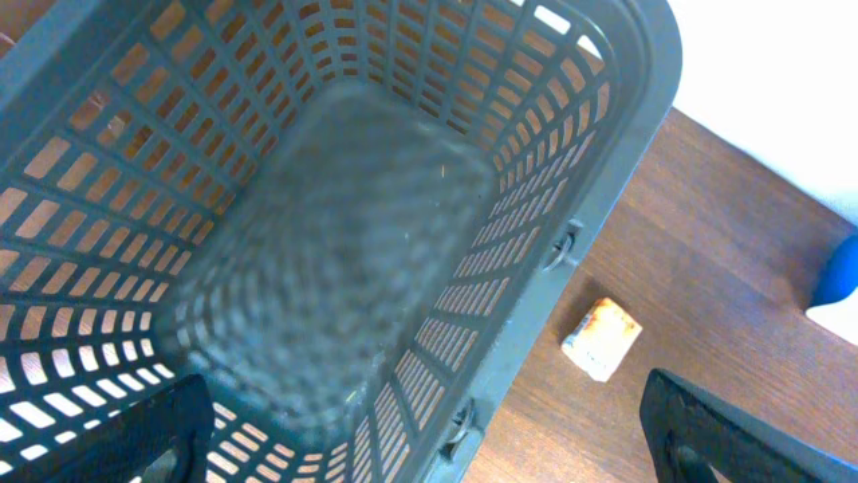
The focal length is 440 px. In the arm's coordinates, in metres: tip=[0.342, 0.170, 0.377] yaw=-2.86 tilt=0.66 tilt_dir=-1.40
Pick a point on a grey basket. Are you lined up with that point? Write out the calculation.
Grey basket: at (174, 101)
Spot straight below the gripper: (400, 345)
Offset right in the image ≈ -0.179 m
Offset up in the image ≈ 0.185 m
Image right, in the arm's axes = (cos(yaw), sin(yaw)) = (cos(-2.86), sin(-2.86)) = (-0.961, -0.278)
Image up, in the arm's axes = (-sin(yaw), cos(yaw)) = (0.278, -0.961)
Move = offset right × image right + offset up × image up = -0.179 × (-0.961, -0.278) + 0.185 × (0.278, -0.961) = (0.223, -0.128) m
New position = tip + move = (0.342, 0.170) + (0.223, -0.128) = (0.565, 0.042) m
Distance to move = √(0.223² + (-0.128)²) = 0.257 m
Lined up (within 0.02 m)? 0.257 ≥ 0.02, so no
